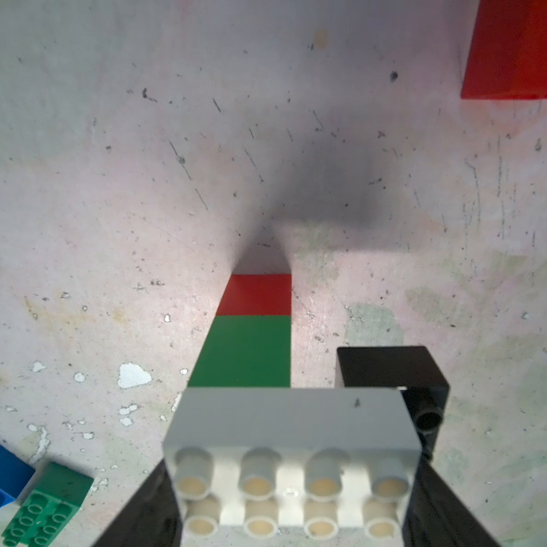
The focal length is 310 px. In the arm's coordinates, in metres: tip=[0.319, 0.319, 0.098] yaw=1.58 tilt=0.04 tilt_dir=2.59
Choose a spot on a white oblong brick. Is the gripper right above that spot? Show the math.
White oblong brick: pixel (292, 454)
Where the gripper would land: (283, 311)
Error right in the picture ≈ 0.000 m
Error up in the picture ≈ 0.027 m, ignoring height (the point only appears below the landing spot because of the viewpoint)
Picture right, in the arm's axes = (cos(yaw), sin(yaw)) = (cos(1.58), sin(1.58)) = (-0.009, 1.000)
Picture up, in the arm's axes = (-sin(yaw), cos(yaw)) = (-1.000, -0.009)
Move = error right × picture right + error up × picture up = 0.000 × (-0.009, 1.000) + 0.027 × (-1.000, -0.009) = (-0.027, 0.000) m
Target = tip + move = (0.319, 0.319) + (-0.027, 0.000) = (0.292, 0.319) m
Distance to move = √((-0.027)² + 0.000²) = 0.027 m
Lined up (within 0.02 m)? 0.027 ≥ 0.02, so no
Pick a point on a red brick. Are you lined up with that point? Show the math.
Red brick: pixel (258, 292)
Where the gripper would land: (283, 311)
Error right in the picture ≈ -0.013 m
Error up in the picture ≈ 0.020 m
Picture right, in the arm's axes = (cos(yaw), sin(yaw)) = (cos(1.58), sin(1.58)) = (-0.009, 1.000)
Picture up, in the arm's axes = (-sin(yaw), cos(yaw)) = (-1.000, -0.009)
Move = error right × picture right + error up × picture up = -0.013 × (-0.009, 1.000) + 0.020 × (-1.000, -0.009) = (-0.020, -0.013) m
Target = tip + move = (0.319, 0.319) + (-0.020, -0.013) = (0.299, 0.306) m
Distance to move = √((-0.020)² + (-0.013)²) = 0.024 m
Lined up (within 0.02 m)? 0.024 ≥ 0.02, so no
